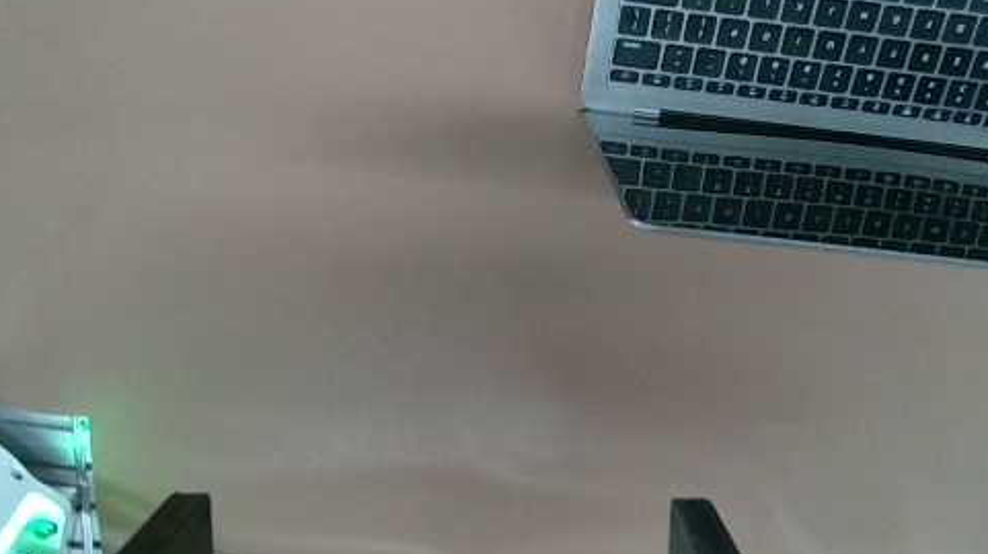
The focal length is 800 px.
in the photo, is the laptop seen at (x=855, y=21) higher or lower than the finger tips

higher

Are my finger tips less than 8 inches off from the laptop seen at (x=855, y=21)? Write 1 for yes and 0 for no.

0

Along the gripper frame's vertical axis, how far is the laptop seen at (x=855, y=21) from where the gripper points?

up 5.7 inches

